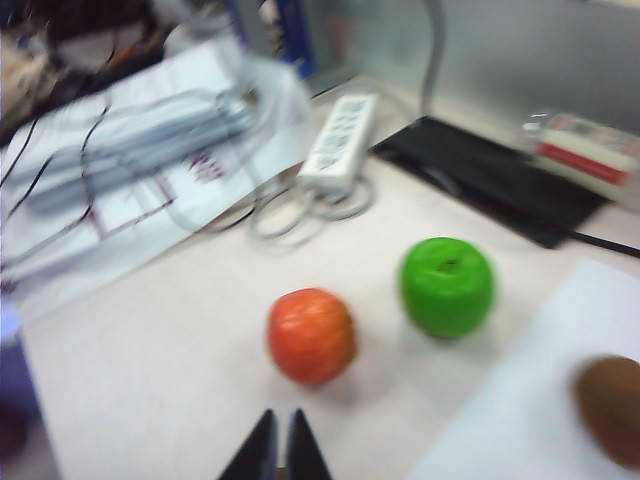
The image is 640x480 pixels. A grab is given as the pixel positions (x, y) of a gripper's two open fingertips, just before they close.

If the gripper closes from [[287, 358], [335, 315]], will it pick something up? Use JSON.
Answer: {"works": false, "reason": "too_narrow"}

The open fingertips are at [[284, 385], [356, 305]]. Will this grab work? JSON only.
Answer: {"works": true}

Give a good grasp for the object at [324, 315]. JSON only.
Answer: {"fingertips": [[257, 358], [364, 317]]}

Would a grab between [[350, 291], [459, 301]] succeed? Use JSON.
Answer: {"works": false, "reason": "finger_hits_object"}

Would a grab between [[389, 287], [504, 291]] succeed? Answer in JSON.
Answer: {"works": true}

